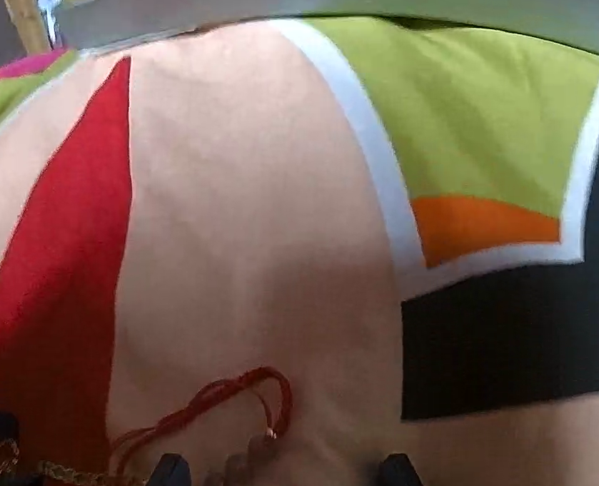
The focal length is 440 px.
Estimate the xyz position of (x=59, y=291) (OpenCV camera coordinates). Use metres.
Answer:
(-0.103, 0.016, 0.168)

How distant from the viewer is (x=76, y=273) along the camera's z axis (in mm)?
171

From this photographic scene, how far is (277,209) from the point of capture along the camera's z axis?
159mm

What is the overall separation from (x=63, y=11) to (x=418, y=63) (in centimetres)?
19.4

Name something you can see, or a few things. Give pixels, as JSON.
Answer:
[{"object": "gold chain", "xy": [62, 469]}, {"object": "red cord bracelet", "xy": [248, 399]}]

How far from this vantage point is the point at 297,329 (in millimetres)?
136

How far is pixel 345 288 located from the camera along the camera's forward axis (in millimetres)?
139

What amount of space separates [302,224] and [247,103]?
6.3 cm

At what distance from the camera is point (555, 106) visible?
13.8 centimetres

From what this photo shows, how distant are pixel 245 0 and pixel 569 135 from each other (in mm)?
148

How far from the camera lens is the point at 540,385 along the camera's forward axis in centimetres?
10.4

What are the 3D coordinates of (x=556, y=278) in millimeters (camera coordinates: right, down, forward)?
(76, 6, 114)

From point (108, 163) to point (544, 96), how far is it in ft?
0.616

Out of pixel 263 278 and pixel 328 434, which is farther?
pixel 263 278

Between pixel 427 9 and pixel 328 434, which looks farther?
pixel 427 9

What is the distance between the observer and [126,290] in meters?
0.162

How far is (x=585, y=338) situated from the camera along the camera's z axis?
0.105 metres
